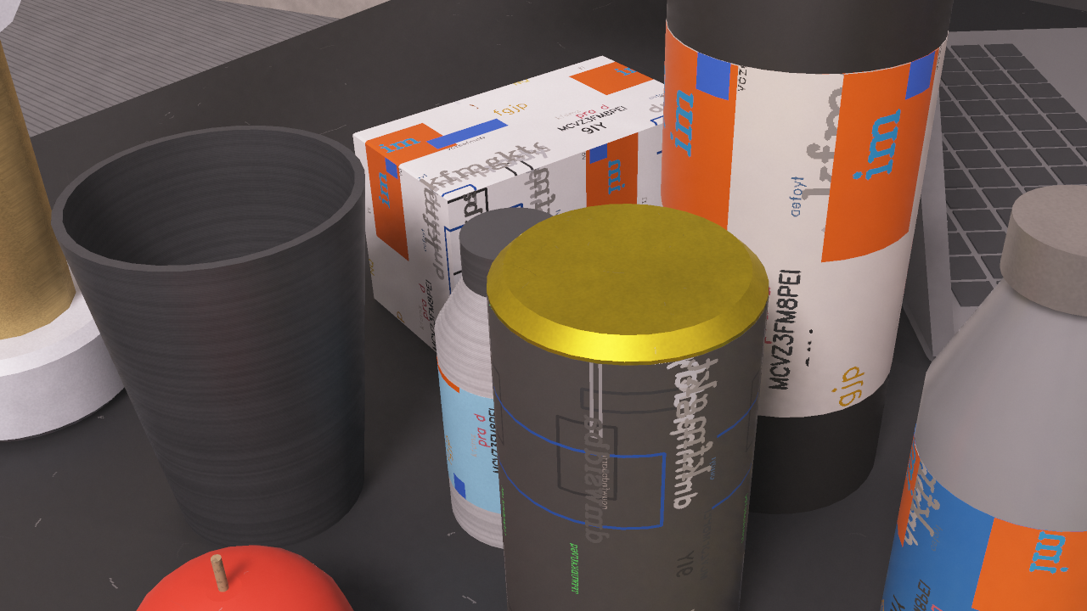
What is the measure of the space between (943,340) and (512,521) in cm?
20.4

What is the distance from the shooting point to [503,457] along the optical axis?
289mm

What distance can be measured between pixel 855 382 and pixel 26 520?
26.9cm

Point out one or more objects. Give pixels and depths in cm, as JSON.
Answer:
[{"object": "can", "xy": [626, 409], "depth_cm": 25.3}]

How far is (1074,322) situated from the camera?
0.228 meters

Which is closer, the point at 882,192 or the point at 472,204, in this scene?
the point at 882,192

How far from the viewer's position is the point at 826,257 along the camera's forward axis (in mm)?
320

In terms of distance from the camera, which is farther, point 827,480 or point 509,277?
point 827,480

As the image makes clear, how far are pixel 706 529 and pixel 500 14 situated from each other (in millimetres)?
548

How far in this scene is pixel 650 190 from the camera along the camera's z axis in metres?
0.456

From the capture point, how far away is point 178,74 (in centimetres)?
297.4

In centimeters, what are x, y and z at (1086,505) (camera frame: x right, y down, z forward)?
(11.1, 4.1, 23.8)

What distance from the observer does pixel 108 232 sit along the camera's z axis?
0.348m

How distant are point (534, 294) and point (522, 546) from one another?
7.2cm

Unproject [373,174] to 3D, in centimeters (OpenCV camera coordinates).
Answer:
(-6.4, -5.0, 44.0)

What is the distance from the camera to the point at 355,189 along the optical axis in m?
0.327

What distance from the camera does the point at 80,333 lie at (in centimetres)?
41.0

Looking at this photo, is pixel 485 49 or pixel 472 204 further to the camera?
pixel 485 49
